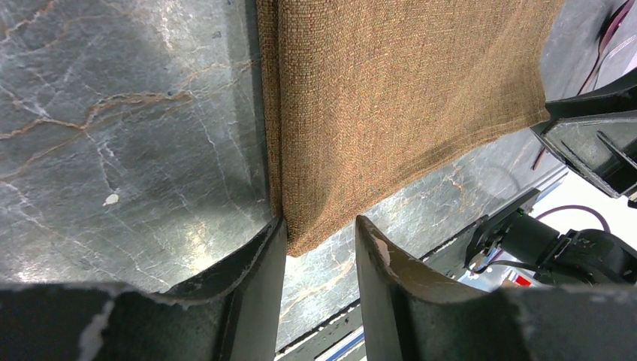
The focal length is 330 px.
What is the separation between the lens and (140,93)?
3.72 inches

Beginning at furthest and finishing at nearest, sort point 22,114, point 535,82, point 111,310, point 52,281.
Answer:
point 535,82 → point 52,281 → point 22,114 → point 111,310

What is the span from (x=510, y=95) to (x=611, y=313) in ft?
0.84

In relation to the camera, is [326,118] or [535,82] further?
[535,82]

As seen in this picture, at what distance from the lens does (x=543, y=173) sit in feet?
1.68

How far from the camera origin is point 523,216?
45.8cm

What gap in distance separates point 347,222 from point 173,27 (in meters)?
0.13

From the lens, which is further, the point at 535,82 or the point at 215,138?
the point at 535,82

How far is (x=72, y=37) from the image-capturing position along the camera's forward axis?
0.259 ft

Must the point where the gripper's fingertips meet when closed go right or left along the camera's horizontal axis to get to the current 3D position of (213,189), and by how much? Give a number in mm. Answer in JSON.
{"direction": "left", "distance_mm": 41}

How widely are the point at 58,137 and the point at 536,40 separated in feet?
0.94

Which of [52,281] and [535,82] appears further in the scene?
[535,82]

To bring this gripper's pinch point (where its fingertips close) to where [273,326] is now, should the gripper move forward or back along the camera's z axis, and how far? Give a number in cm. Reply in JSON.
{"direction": "back", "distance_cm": 4.4}

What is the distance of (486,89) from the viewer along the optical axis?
22.5cm

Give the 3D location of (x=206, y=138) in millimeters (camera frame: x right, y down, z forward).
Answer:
(-41, -15, 115)

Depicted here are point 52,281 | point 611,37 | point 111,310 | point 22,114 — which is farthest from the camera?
point 611,37

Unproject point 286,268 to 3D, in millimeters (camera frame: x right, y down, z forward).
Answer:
(-21, 50, 187)

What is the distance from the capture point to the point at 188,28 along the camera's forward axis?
9.4cm

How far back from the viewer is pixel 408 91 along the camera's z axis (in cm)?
16.9

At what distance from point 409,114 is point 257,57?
9.9 cm

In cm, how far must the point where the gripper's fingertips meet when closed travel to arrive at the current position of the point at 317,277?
7.9

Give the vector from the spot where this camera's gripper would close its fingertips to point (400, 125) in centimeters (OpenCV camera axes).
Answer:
(4.5, -5.0, 3.1)

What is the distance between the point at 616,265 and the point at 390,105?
0.39 metres

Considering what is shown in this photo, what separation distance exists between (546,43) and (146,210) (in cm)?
31.4

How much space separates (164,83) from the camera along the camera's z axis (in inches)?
3.83

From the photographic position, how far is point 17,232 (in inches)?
3.62

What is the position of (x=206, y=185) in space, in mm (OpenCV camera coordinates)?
(-45, 1, 125)
